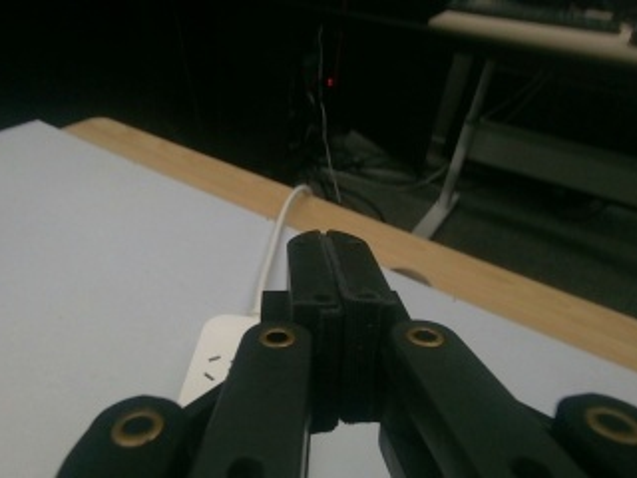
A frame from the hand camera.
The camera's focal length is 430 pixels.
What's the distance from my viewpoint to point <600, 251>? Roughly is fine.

1.8 metres

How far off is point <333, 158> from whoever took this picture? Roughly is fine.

2.2 metres

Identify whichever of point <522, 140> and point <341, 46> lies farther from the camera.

Point <341, 46>

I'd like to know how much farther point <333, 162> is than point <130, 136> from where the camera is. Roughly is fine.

1.6 metres

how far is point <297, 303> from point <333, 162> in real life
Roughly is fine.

2.2 metres

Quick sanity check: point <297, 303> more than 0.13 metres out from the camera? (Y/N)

N

